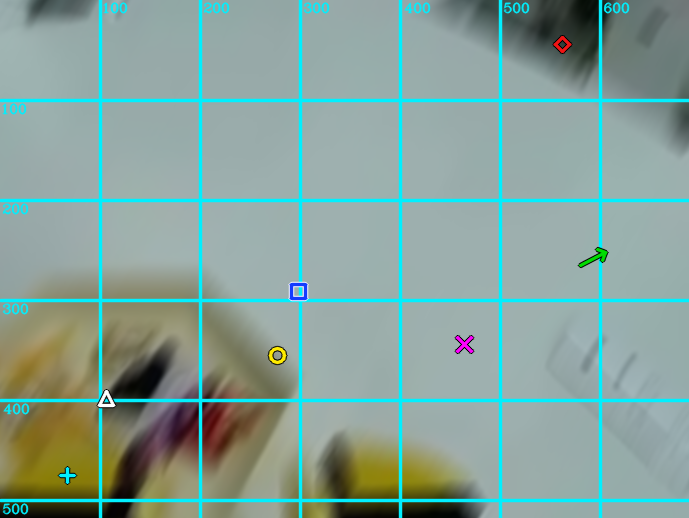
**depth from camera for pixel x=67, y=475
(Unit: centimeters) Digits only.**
8.1

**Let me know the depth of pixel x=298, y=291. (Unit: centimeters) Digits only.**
42.8

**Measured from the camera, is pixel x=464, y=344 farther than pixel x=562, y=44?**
No.

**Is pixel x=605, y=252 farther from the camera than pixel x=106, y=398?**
Yes.

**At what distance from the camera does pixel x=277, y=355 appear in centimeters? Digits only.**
37.8

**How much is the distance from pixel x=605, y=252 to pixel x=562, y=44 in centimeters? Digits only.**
277.4

